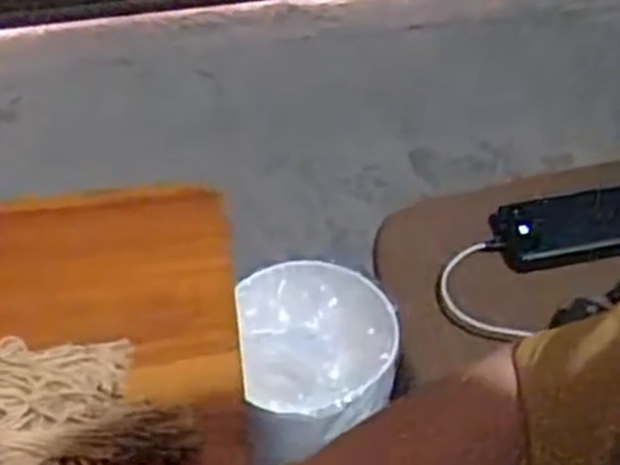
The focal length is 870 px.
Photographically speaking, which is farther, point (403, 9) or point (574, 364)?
point (403, 9)

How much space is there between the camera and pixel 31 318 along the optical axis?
49.8cm

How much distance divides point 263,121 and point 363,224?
11.46 inches

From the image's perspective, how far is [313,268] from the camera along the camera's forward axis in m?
0.851

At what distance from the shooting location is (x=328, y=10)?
5.953 ft

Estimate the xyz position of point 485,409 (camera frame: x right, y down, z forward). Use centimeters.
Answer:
(7.7, 7.8, 38.4)

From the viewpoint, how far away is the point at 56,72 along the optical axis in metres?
1.693

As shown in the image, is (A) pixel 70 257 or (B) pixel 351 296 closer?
(A) pixel 70 257

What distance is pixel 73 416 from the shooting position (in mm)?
393

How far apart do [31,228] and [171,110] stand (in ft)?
3.738

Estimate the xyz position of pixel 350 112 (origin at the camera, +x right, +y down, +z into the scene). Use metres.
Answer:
(0.075, -0.225, 1.636)

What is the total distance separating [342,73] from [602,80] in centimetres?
50.2

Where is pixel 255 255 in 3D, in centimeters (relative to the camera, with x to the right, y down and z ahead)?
(-9.0, 3.7, 143.7)

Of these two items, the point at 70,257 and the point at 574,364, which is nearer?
the point at 574,364

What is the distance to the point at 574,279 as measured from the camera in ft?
2.838

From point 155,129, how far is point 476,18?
71.0cm

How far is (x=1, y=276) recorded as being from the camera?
19.79 inches

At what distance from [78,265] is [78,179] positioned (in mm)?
1251

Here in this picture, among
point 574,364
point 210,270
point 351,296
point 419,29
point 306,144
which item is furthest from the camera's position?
point 419,29

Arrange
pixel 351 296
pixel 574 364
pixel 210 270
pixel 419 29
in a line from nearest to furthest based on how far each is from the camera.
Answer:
pixel 574 364
pixel 210 270
pixel 351 296
pixel 419 29

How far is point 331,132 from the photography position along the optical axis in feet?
5.280

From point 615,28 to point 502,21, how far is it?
0.748ft

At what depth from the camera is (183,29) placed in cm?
175.9
